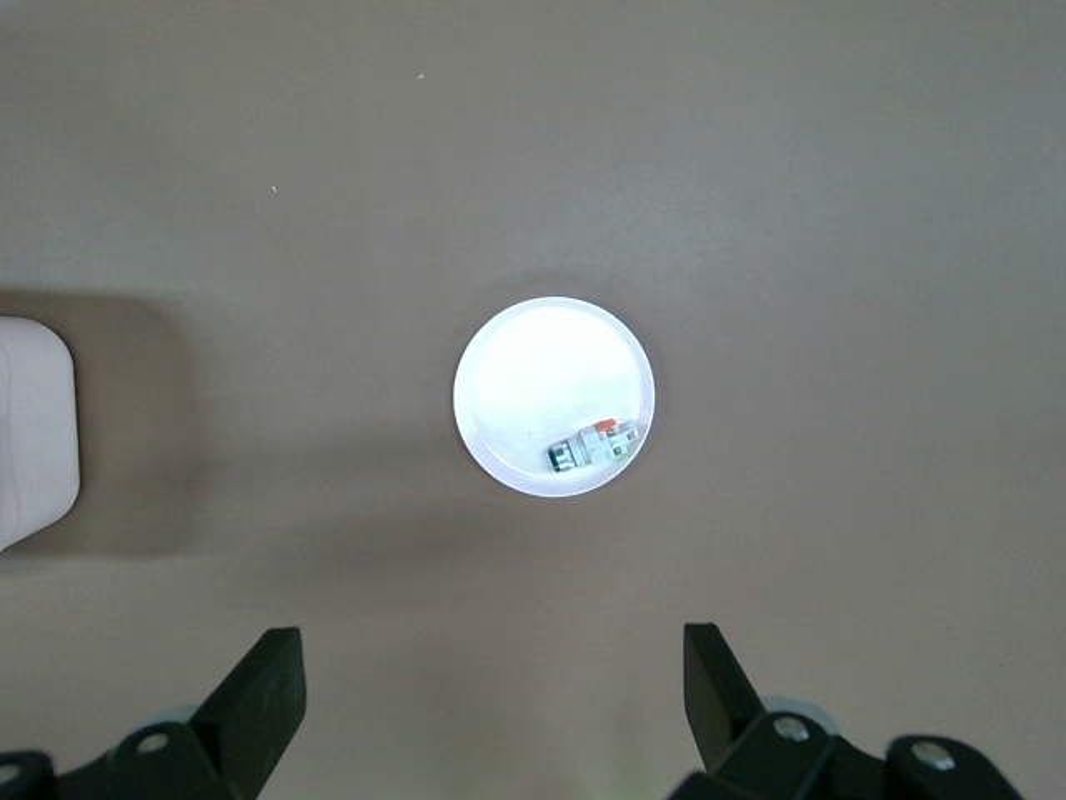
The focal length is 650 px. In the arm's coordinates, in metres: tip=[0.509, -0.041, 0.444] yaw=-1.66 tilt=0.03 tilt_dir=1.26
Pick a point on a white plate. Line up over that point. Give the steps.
White plate: pixel (553, 367)
Going straight down, the gripper lands at: (535, 414)
Offset right in the image ≈ 0.017 m
Offset up in the image ≈ 0.045 m
Image right, in the arm's axes = (cos(yaw), sin(yaw)) = (cos(-1.66), sin(-1.66)) = (-0.089, -0.996)
Image up, in the arm's axes = (-sin(yaw), cos(yaw)) = (0.996, -0.089)
Move = offset right × image right + offset up × image up = 0.017 × (-0.089, -0.996) + 0.045 × (0.996, -0.089) = (0.043, -0.021) m
Target = tip + move = (0.509, -0.041) + (0.043, -0.021) = (0.552, -0.062) m
Length of the move = √(0.043² + (-0.021)²) = 0.048 m
Lined up before the move (within 0.02 m)? 0.048 ≥ 0.02, so no
